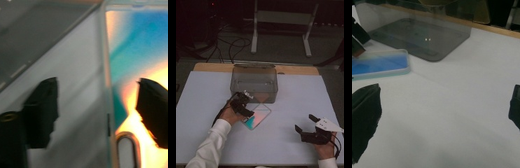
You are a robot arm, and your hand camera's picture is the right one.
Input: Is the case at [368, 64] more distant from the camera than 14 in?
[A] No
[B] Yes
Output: [A]
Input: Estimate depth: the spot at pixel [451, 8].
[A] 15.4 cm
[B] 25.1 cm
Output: [B]
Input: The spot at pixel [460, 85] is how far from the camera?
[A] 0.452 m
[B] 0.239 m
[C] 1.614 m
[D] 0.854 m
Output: [B]
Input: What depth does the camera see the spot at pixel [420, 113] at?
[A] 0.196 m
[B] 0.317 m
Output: [A]
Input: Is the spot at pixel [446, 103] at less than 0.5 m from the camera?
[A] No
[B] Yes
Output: [B]
